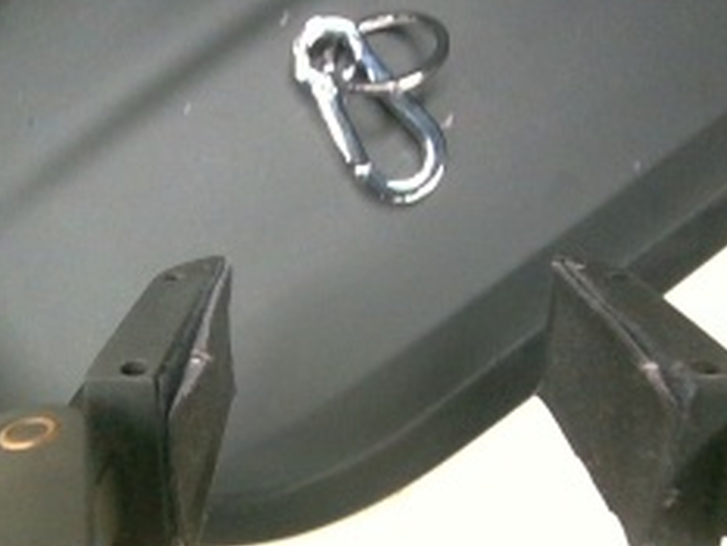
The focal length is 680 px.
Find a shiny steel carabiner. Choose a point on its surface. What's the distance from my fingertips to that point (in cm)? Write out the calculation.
Where the fingertips would meet: at (382, 310), depth ≈ 11.4 cm
Shiny steel carabiner: at (326, 73), depth ≈ 16.9 cm
Ahead = object depth - fingertip depth = 16.9 - 11.4 = 5.5 cm
Right of the fingertips ≈ -0.9 cm
Down from the fingertips ≈ -5.5 cm
Distance = √(ahead² + right² + down²) = √(5.5² + (-0.9)² + (-5.5)²) = 7.8 cm
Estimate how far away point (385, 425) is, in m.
0.17
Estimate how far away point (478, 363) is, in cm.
17.0
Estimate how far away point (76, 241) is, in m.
0.16
